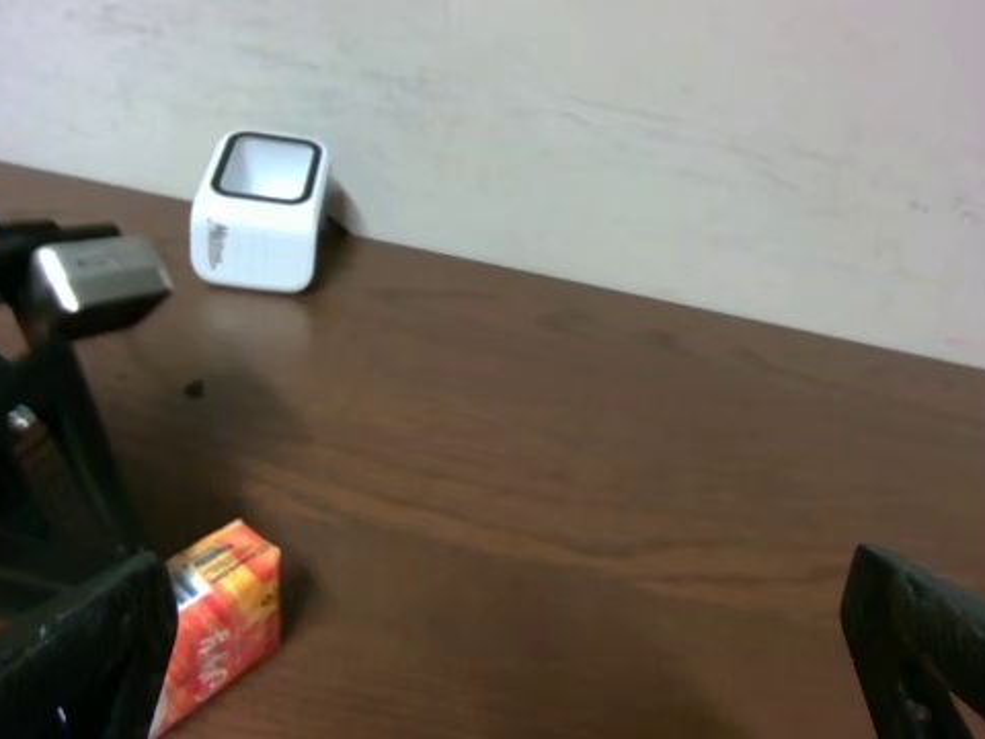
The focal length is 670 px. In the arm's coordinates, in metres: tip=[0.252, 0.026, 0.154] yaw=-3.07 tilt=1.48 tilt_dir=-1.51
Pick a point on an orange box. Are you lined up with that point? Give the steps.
Orange box: at (224, 571)
Going straight down, the gripper lands: below the picture
Error right in the picture: about -0.078 m
Error up in the picture: about 0.091 m
Picture right, in the arm's axes = (cos(yaw), sin(yaw)) = (cos(-3.07), sin(-3.07)) = (-0.997, -0.072)
Picture up, in the arm's axes = (-sin(yaw), cos(yaw)) = (0.072, -0.997)
Move = error right * picture right + error up * picture up = -0.078 * (-0.997, -0.072) + 0.091 * (0.072, -0.997) = (0.084, -0.085) m
Target = tip + move = (0.252, 0.026) + (0.084, -0.085) = (0.336, -0.059) m
Length of the move = sqrt(0.084^2 + (-0.085)^2) = 0.120 m
Lined up (within 0.02 m)? 0.120 >= 0.02, so no
